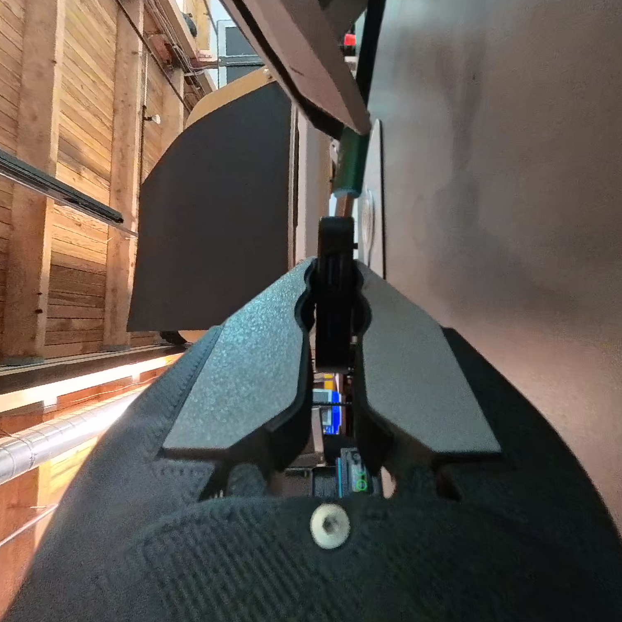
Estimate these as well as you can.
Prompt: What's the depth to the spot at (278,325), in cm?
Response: 9.7 cm

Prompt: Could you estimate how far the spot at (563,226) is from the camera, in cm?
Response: 9.1 cm

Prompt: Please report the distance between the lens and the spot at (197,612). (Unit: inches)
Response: 1.8 in

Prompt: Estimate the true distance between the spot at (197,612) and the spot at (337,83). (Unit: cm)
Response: 13.2 cm

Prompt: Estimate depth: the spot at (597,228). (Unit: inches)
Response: 3.1 in

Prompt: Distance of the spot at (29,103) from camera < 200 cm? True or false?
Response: false

